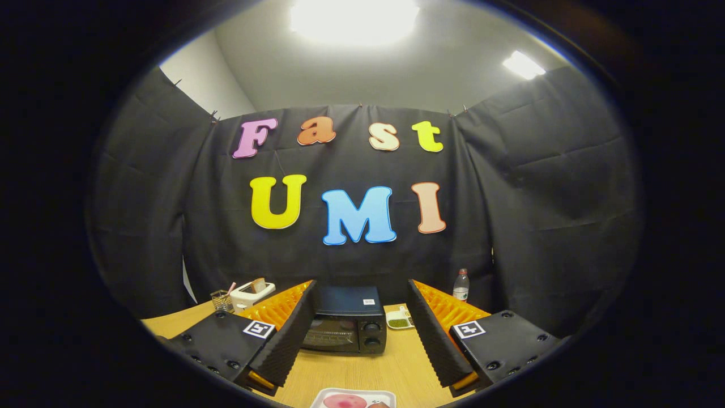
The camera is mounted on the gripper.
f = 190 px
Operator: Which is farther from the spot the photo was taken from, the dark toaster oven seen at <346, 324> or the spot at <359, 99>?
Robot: The spot at <359, 99>.
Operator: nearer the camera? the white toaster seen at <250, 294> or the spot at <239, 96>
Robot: The white toaster seen at <250, 294>.
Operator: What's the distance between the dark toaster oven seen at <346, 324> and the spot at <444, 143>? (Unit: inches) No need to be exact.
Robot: 48 in.
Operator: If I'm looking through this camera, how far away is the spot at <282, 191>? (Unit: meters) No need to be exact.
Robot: 0.89 m.
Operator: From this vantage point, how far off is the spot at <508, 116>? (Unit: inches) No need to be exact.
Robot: 24 in.
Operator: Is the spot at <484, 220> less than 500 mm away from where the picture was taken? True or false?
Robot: False.
